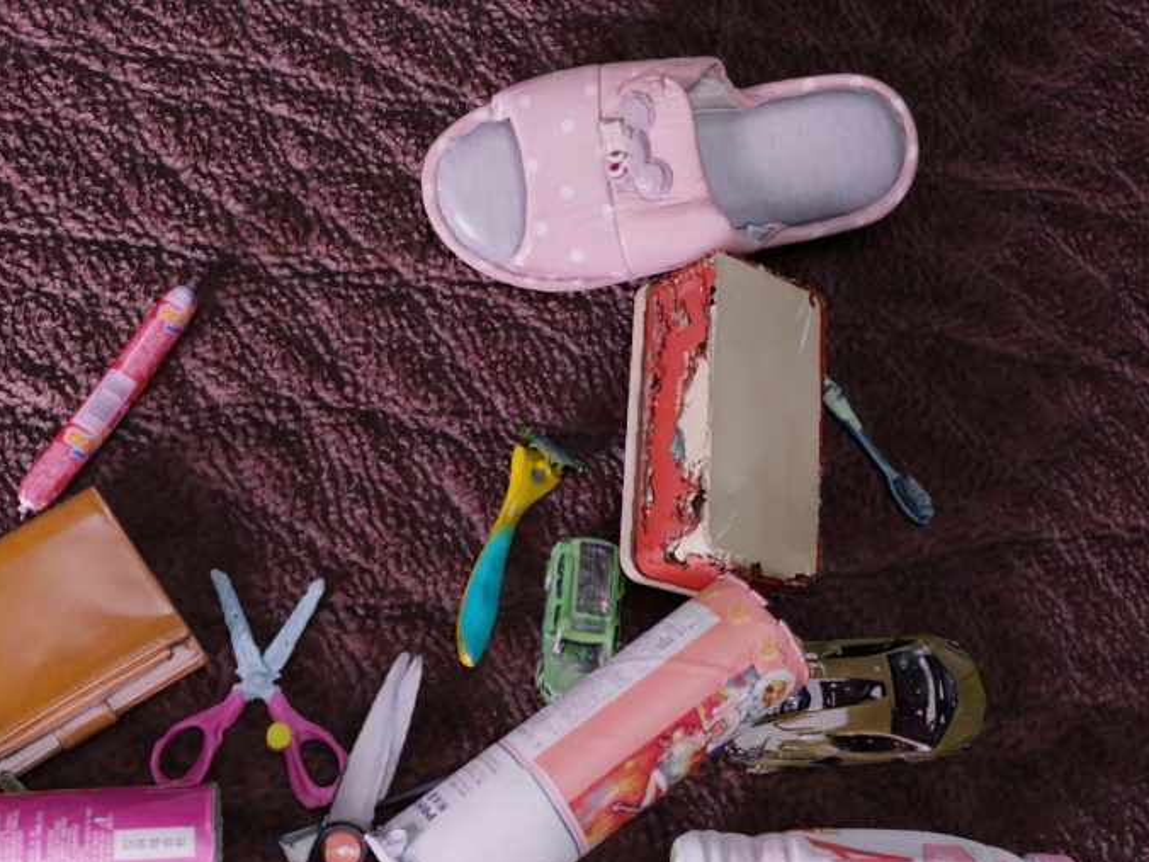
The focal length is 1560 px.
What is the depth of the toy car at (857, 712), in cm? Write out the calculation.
Edge pixels: (731, 743), (983, 725)
Real size across the view ≈ 13.2 cm
Size in pixels = √((983 − 731)² + (743 − 725)²) = 253 px
Depth = focal length × real size ÷ size in pixels = 1560 × 13.2 ÷ 253 = 81.4 cm
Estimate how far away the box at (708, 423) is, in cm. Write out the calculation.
Edge pixels: (717, 254), (710, 583)
Real size across the view ≈ 16.9 cm
Size in pixels = √((717 − 710)² + (583 − 254)²) = 329 px
Depth = focal length × real size ÷ size in pixels = 1560 × 16.9 ÷ 329 = 80.1 cm
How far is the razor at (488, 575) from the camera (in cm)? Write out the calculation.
Edge pixels: (547, 439), (470, 667)
Real size across the view ≈ 12.4 cm
Size in pixels = √((547 − 470)² + (667 − 439)²) = 241 px
Depth = focal length × real size ÷ size in pixels = 1560 × 12.4 ÷ 241 = 80.3 cm
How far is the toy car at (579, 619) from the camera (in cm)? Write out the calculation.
Edge pixels: (568, 537), (553, 699)
Real size across the view ≈ 8.4 cm
Size in pixels = √((568 − 553)² + (699 − 537)²) = 163 px
Depth = focal length × real size ÷ size in pixels = 1560 × 8.4 ÷ 163 = 80.4 cm
